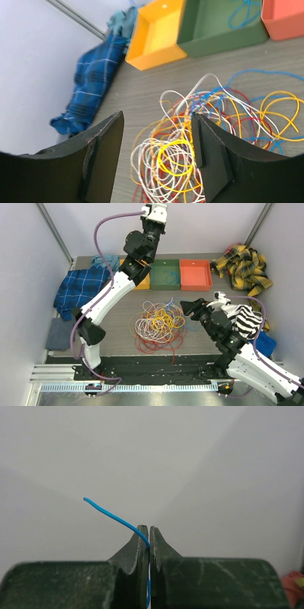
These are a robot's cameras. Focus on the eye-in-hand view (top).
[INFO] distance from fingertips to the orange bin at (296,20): 28.8 cm
